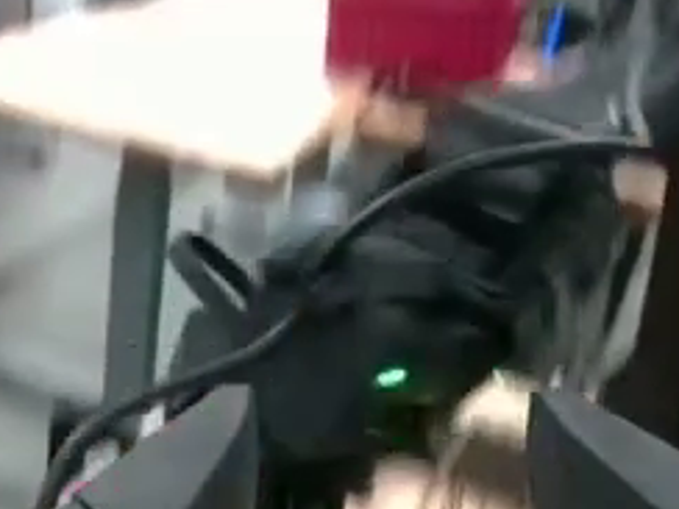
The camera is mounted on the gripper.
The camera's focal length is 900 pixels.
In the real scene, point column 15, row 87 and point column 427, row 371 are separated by 5 feet, point to point.
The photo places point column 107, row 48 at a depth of 7 feet.
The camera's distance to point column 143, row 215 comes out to 6 feet.
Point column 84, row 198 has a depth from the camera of 11 feet.
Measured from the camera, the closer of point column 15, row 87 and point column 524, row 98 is point column 524, row 98.
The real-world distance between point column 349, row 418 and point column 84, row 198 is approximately 11 feet.
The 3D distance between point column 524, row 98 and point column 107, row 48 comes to 6 feet.
